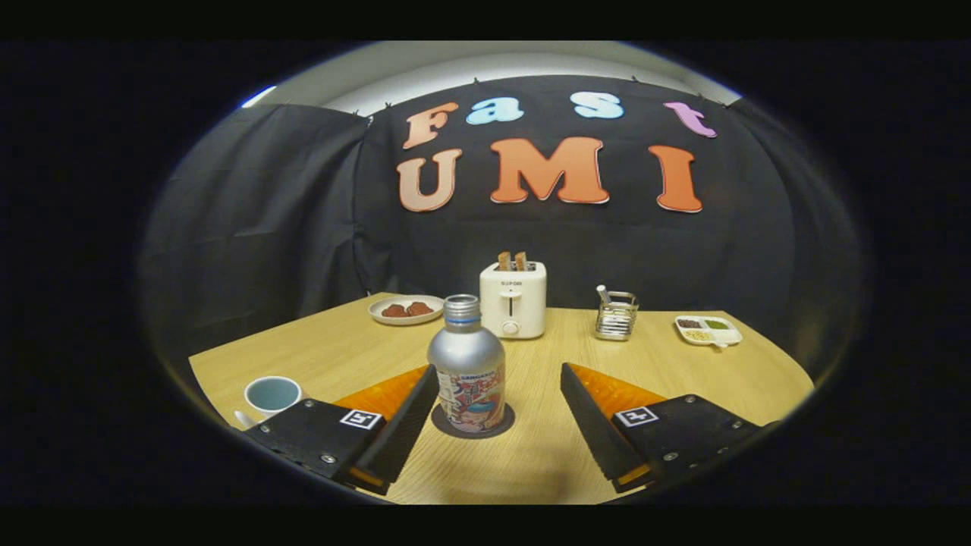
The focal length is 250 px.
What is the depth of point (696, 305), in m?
0.612
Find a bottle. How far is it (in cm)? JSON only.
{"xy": [466, 364], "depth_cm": 19.5}
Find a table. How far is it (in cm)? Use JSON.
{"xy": [561, 356], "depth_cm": 43.3}
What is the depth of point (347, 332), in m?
0.503
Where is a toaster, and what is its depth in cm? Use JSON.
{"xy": [513, 299], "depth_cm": 48.8}
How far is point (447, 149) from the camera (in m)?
0.752
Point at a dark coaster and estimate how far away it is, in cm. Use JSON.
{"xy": [507, 418], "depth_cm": 26.5}
